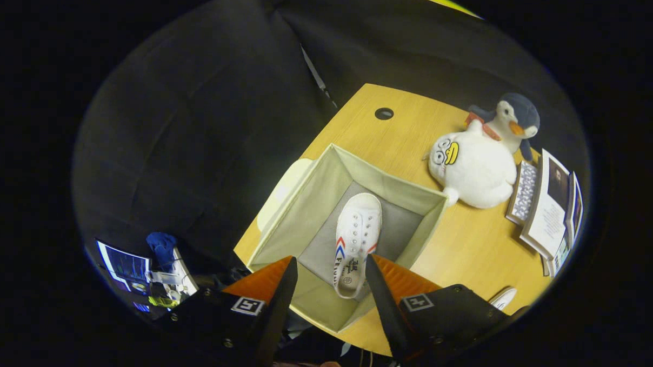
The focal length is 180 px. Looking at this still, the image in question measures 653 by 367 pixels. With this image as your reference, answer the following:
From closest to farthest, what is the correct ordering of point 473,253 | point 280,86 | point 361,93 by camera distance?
point 473,253, point 361,93, point 280,86

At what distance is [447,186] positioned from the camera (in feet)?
0.941

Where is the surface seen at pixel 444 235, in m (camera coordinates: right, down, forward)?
(0.246, 0.124, 0.297)

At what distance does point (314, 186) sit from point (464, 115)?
1.664 ft

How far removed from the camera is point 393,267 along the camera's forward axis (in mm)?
113

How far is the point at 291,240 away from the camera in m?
0.313

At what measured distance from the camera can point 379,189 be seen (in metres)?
0.333

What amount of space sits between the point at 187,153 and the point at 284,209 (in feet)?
2.066

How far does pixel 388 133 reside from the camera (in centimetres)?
45.9

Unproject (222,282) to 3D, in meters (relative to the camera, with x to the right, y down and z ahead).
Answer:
(-1.017, 1.092, 1.239)

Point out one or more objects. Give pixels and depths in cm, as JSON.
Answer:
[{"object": "open storage box", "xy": [303, 203], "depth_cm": 28.9}, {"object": "wooden table", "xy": [465, 246], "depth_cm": 26.4}]

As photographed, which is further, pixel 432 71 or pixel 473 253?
pixel 432 71

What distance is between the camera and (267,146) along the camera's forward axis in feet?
2.751

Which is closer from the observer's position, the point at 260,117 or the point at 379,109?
the point at 379,109

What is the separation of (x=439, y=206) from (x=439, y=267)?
19.3cm

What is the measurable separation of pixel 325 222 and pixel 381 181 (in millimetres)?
192

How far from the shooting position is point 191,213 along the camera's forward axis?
2.282 feet

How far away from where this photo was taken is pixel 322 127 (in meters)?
1.063
